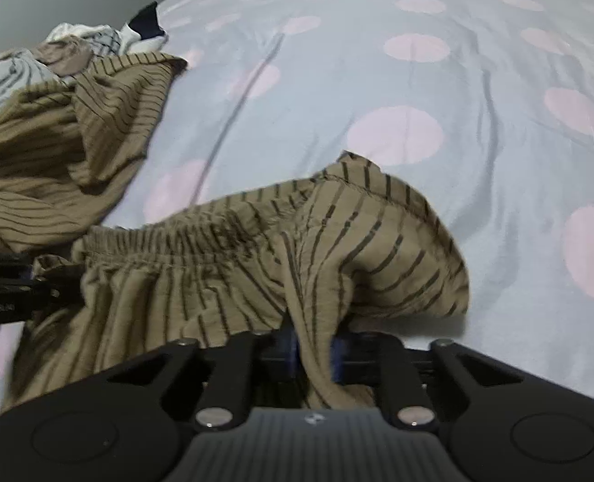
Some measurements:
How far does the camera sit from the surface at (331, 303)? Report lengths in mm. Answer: 111 millimeters.
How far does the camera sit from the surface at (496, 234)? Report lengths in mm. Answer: 168 millimeters.
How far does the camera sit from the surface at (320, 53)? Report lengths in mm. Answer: 324 millimeters.
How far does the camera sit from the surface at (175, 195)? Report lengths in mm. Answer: 257 millimeters.
